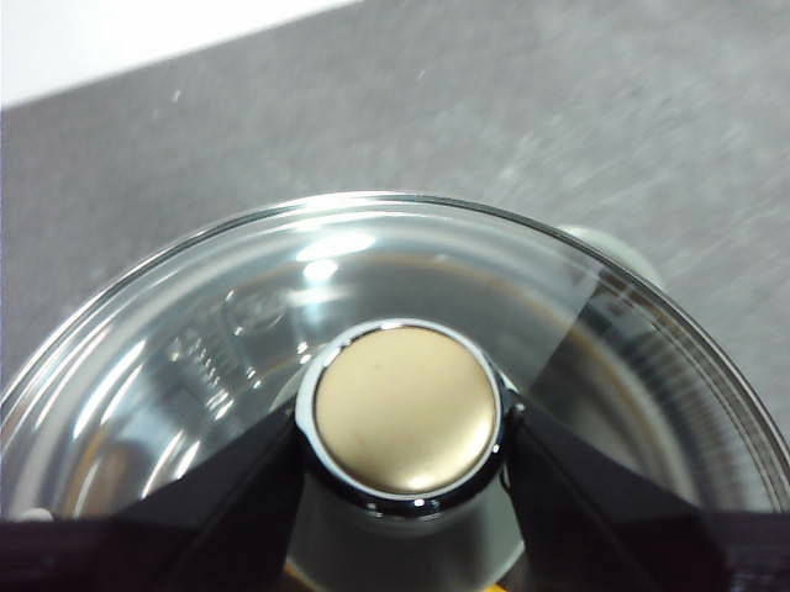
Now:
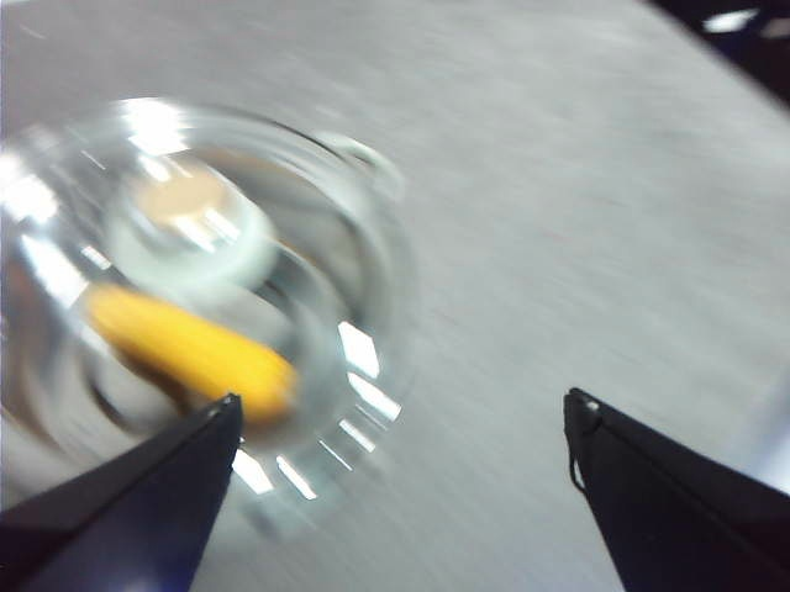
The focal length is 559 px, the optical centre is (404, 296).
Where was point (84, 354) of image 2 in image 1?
hidden
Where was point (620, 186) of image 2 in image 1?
out of view
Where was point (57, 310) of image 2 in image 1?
hidden
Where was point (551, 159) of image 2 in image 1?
out of view
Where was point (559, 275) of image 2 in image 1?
out of view
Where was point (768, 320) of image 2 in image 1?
out of view
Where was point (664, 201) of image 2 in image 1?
out of view
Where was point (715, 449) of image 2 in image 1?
out of view
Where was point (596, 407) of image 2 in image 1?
on the gripper
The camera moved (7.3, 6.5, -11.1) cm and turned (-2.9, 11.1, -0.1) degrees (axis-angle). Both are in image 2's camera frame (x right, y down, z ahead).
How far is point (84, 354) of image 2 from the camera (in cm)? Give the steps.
In image 1: hidden, so can't triangulate
Depth ≈ 35.3 cm
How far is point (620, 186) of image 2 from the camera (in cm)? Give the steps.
In image 1: out of view, so can't triangulate
Depth ≈ 61.6 cm
